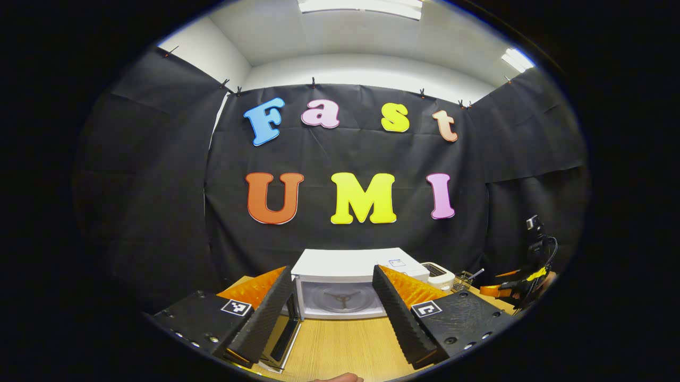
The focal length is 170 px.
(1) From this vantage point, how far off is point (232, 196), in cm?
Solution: 77.5 centimeters
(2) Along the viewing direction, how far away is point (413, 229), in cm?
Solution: 81.7 centimeters
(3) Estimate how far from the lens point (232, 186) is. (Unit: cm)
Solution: 78.1 centimeters
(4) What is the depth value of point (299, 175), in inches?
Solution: 33.6 inches
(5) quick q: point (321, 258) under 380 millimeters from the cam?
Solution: no
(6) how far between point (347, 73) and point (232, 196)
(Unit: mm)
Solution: 1297 millimeters
